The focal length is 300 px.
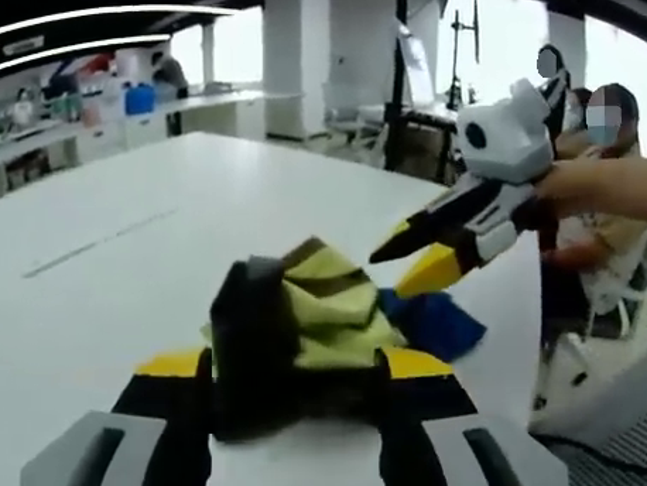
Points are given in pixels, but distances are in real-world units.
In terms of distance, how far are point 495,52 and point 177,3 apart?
5.382m

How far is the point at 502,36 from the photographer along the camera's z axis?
2.742 metres

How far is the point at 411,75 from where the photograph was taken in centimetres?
66.0

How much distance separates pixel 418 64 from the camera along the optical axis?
0.738 metres

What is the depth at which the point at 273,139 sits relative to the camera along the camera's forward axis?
4115 mm

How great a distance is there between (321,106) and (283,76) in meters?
0.726

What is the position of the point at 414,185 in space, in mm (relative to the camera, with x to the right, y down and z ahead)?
(203, -123, 635)

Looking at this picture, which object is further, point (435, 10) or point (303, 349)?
point (435, 10)

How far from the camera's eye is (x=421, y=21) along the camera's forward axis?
135.51 inches

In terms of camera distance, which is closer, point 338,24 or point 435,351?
point 435,351

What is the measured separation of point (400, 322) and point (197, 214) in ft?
1.251

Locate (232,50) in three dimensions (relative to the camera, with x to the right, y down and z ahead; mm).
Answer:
(-1625, -3588, 4561)

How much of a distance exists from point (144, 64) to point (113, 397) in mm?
6540

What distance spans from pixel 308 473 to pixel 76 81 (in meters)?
6.448

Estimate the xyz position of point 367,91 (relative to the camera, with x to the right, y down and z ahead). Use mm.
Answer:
(752, -2374, 4281)

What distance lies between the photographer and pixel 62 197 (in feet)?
1.686

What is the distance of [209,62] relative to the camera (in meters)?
4.892

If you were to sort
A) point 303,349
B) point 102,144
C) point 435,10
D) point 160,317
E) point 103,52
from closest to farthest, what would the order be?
point 303,349 < point 160,317 < point 102,144 < point 435,10 < point 103,52

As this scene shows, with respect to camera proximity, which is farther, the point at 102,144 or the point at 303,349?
the point at 102,144

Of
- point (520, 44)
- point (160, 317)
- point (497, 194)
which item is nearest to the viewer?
point (497, 194)

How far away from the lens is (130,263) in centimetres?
33.7

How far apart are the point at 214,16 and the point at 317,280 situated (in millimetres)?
6512

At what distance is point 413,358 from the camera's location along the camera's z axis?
10.4 cm
